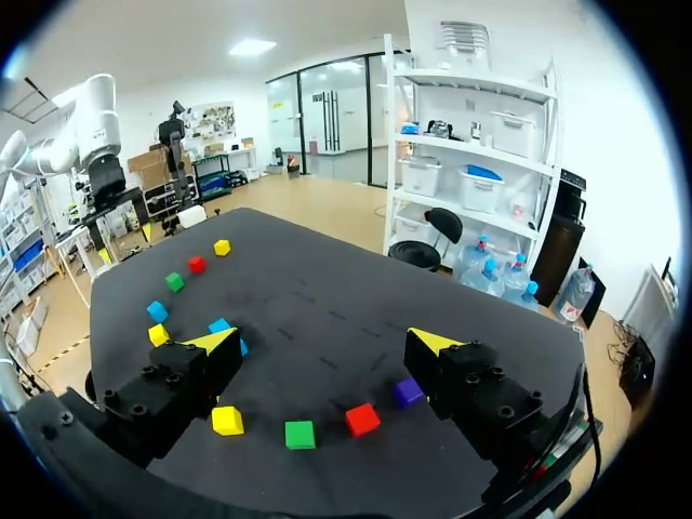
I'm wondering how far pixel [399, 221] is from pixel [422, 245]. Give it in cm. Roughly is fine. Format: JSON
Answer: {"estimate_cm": 41}
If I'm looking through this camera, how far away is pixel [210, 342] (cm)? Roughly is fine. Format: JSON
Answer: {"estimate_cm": 9}
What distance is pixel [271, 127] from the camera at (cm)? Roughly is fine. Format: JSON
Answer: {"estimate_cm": 436}
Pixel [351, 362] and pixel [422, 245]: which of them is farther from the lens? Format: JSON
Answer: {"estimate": "pixel [422, 245]"}
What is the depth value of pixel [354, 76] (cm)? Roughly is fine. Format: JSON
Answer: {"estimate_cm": 280}
